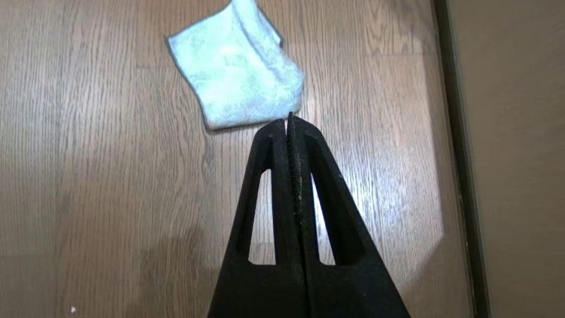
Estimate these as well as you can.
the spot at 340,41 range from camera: 70 centimetres.
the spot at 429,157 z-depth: 68 centimetres.
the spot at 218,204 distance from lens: 64 centimetres.
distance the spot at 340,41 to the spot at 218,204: 34 centimetres.
